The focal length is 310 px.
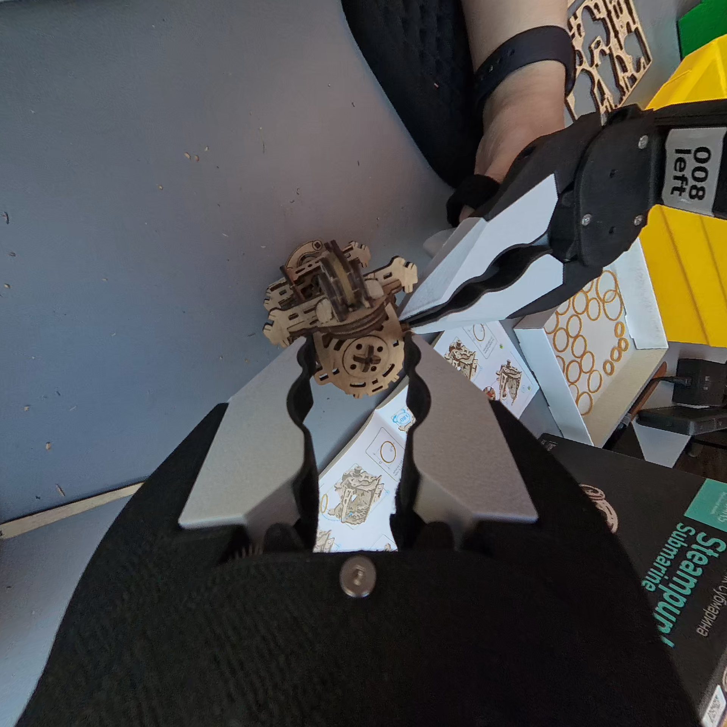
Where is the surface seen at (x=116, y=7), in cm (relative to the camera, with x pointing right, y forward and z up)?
(-13.4, 16.5, 19.3)

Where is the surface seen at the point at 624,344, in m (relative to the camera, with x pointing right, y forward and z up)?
(0.346, 0.405, 0.025)

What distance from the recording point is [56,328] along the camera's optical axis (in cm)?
16.6

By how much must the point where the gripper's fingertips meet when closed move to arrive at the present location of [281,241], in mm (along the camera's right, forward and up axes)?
(-56, 59, 72)

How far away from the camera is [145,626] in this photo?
4.5 cm

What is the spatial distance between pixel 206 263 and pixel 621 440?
54.4cm

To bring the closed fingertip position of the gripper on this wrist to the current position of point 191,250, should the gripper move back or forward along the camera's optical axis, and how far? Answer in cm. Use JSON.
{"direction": "forward", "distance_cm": 3.7}

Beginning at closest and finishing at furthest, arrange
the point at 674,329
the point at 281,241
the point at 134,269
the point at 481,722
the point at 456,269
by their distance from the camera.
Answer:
the point at 481,722 < the point at 456,269 < the point at 134,269 < the point at 281,241 < the point at 674,329

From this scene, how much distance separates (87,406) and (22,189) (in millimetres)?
116

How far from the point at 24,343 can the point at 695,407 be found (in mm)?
767

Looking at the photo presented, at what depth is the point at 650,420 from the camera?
42.1 centimetres

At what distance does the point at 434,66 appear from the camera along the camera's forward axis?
0.229 metres

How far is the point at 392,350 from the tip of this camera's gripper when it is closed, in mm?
17

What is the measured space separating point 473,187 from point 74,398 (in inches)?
10.24

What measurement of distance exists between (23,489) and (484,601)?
23.8 centimetres

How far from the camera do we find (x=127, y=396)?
18.2cm

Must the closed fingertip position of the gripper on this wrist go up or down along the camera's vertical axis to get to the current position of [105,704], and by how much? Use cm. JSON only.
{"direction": "down", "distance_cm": 5.6}

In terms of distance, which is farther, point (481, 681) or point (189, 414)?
point (189, 414)

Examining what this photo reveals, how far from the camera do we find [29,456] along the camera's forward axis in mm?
166

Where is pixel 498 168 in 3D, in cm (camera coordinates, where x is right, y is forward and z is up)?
(8.5, 19.2, 12.3)

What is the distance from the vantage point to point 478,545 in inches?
2.46

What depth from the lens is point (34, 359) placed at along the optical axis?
16.3 centimetres

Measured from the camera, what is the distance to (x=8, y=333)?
15.8 centimetres

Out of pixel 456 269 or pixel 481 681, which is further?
pixel 456 269

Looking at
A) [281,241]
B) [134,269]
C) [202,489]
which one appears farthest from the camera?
[281,241]

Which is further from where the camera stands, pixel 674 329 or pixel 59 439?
pixel 674 329

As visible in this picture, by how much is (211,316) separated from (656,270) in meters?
0.497
